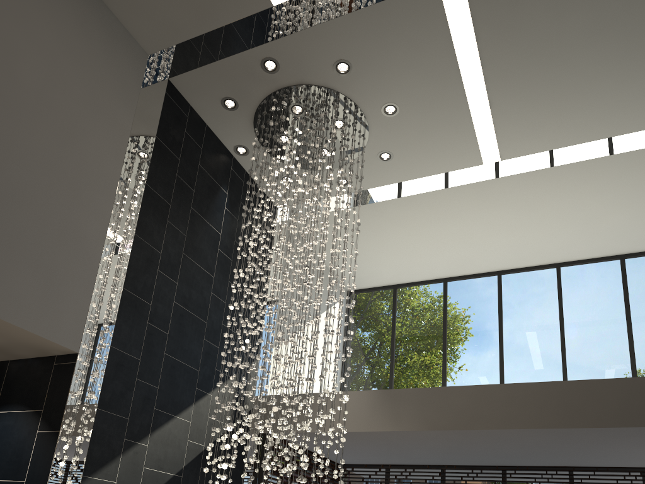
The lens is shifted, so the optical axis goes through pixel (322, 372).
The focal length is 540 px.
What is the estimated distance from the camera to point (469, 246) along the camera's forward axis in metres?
8.12

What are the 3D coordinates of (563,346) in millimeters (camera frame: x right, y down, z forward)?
(3516, -374, 7927)

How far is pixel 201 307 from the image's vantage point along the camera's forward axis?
5.89 meters

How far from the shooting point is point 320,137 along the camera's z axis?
6002 mm

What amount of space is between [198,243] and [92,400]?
223 centimetres

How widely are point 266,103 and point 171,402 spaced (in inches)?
131

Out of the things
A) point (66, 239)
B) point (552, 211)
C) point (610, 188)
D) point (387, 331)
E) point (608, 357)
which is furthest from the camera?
point (387, 331)

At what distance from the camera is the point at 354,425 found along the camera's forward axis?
21.0 feet

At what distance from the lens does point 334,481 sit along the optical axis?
28.5ft

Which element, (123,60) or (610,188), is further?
(610,188)

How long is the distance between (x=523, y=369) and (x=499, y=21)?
15.6 feet

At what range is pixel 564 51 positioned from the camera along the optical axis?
4.95 metres

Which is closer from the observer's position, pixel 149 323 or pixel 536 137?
pixel 149 323

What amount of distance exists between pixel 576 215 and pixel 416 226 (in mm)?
2103

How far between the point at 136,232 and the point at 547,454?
17.4 feet

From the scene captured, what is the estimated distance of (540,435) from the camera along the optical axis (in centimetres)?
577

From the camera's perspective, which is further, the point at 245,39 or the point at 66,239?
the point at 245,39

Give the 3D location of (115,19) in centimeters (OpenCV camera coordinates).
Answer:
(-190, -324, 498)

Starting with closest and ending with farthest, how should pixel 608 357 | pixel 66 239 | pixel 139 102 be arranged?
pixel 66 239 < pixel 139 102 < pixel 608 357

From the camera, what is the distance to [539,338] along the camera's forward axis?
26.7 ft

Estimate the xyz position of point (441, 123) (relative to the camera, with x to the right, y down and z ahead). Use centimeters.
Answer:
(130, -270, 589)

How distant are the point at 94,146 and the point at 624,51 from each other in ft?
15.7

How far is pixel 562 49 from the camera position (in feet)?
16.2
